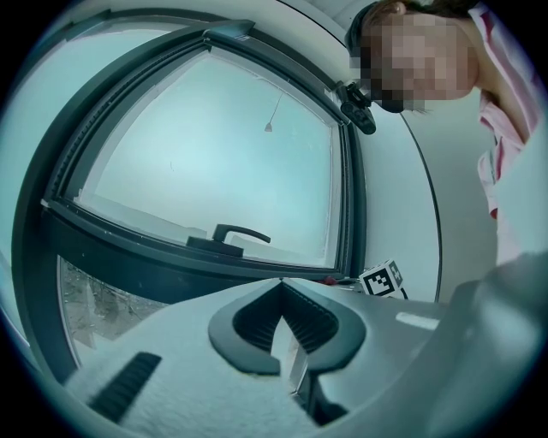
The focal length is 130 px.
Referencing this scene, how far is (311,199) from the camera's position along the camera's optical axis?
460 millimetres

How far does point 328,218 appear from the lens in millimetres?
495

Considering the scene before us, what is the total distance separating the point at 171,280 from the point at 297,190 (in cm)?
40.9

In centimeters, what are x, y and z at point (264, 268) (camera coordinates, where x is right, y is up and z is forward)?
(-2.7, -11.1, 26.7)

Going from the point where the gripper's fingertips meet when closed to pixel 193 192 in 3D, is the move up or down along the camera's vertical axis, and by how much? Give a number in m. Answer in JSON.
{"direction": "up", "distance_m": 0.110}

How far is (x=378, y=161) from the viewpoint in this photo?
1.511ft

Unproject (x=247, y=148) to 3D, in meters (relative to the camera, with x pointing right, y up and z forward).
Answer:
(-0.087, 0.201, 0.350)

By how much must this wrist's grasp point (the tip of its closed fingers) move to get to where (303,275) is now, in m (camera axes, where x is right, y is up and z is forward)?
(0.061, -0.099, 0.202)

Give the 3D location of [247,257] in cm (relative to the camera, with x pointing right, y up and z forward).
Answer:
(-6.7, -9.4, 28.2)

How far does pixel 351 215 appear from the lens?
1.443ft

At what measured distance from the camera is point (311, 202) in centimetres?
45.8

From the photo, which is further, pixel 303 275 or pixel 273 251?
pixel 273 251

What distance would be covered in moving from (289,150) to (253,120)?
16.6 cm

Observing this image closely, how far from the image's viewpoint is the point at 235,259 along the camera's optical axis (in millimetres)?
246

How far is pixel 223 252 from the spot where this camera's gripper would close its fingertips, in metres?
0.183

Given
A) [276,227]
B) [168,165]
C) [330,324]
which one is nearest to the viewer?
[330,324]

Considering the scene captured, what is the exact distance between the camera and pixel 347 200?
46.2cm

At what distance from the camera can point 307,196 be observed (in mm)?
451

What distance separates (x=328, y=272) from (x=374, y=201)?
336mm

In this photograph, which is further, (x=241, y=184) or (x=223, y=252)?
(x=241, y=184)

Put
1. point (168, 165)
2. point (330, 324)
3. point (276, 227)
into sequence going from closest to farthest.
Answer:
point (330, 324) → point (168, 165) → point (276, 227)

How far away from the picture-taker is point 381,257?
0.372m

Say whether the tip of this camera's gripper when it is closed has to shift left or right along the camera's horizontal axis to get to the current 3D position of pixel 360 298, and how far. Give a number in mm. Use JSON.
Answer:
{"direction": "right", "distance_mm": 45}

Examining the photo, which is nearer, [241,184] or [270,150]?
[241,184]

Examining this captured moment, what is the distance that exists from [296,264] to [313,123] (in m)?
0.637

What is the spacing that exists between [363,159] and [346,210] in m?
0.297

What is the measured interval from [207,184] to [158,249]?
0.179 m
